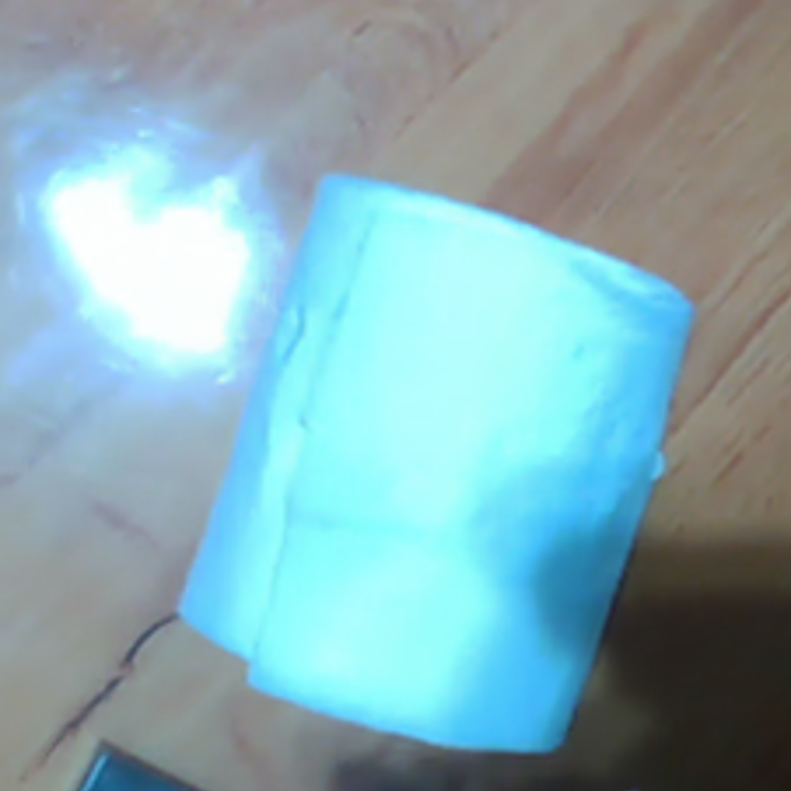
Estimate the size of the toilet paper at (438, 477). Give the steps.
Actual size: about 10.7 cm
Edge pixels: (357, 723), (523, 225)
Size in the image = sqrt((523 - 357)^2 + (723 - 225)^2) = 525 px
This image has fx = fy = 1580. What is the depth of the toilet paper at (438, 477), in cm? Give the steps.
Distance from the camera = focal length * actual size / size in the image = 1580 * 10.7 / 525 = 32.2 cm
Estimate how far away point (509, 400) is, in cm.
32.5
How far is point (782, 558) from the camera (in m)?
0.427
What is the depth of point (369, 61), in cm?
40.7
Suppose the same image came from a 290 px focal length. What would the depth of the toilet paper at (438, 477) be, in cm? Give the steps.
Distance from the camera = focal length * actual size / size in the image = 290 * 10.7 / 525 = 5.9 cm
